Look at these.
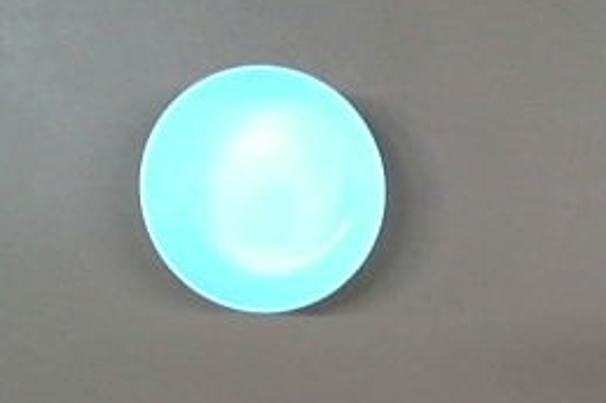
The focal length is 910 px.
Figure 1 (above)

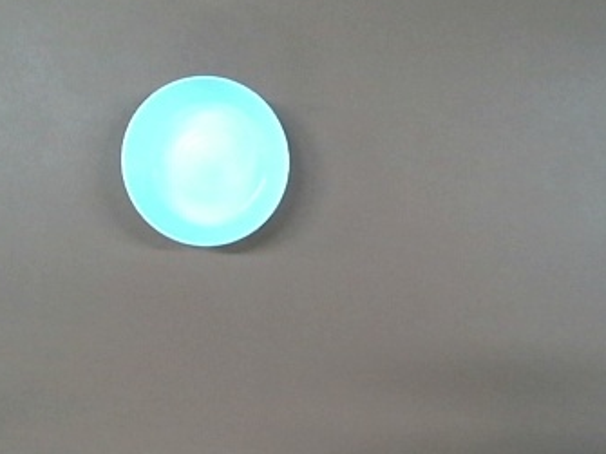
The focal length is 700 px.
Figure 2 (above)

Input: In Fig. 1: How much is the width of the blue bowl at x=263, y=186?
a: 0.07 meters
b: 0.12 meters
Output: b
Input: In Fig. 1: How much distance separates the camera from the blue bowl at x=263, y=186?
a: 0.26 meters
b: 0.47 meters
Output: b
